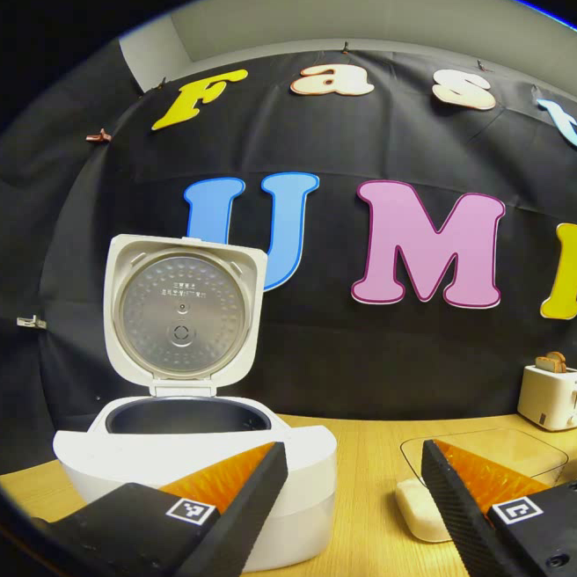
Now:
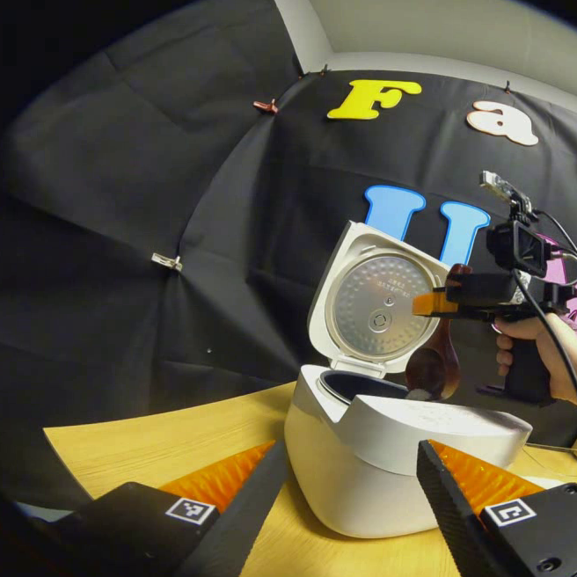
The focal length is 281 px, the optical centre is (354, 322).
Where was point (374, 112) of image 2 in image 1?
[195, 110]
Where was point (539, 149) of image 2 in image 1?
[375, 96]
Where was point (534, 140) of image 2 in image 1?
[369, 88]
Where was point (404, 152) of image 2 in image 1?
[220, 140]
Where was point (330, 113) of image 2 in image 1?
[155, 125]
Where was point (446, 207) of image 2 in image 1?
[267, 182]
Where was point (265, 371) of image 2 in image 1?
hidden
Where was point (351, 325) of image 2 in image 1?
[152, 346]
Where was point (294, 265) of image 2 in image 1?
hidden
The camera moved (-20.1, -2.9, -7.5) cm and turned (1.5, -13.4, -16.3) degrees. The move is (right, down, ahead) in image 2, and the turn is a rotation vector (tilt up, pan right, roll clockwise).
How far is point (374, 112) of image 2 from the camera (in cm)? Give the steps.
Same point in image 1: (195, 110)
Lens distortion: too large to triangulate
Depth: about 68.2 cm
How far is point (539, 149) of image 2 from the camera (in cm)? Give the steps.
Same point in image 1: (375, 96)
Lens distortion: too large to triangulate
Depth: about 57.9 cm
